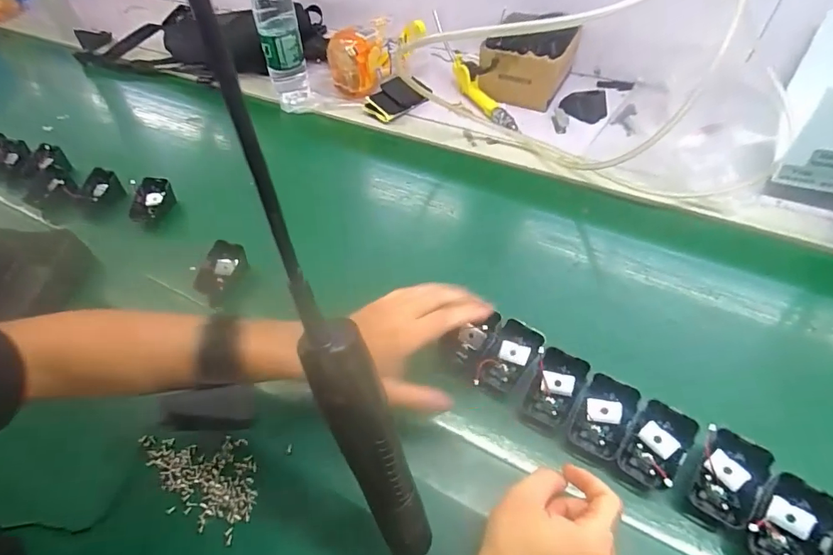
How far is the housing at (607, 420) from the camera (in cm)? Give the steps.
Opposite edges: (618, 381), (583, 458)
True size ≈ 7.7 cm
Size in pixels = √((618 - 583)² + (458 - 381)²) = 85 px
Focal length ≈ 460 px
Distance from the camera = focal length × true size / size in pixels = 460 × 7.7 / 85 = 41.7 cm
